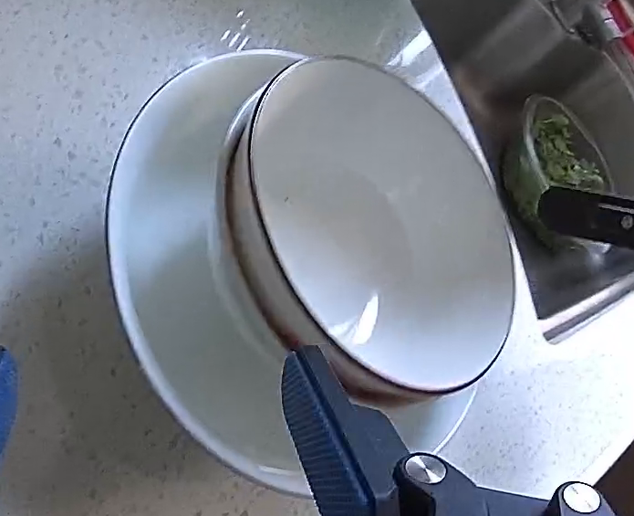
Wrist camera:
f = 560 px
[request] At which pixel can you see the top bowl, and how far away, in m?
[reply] (369,214), 0.22 m
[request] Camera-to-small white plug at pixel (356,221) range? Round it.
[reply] small white plug not found
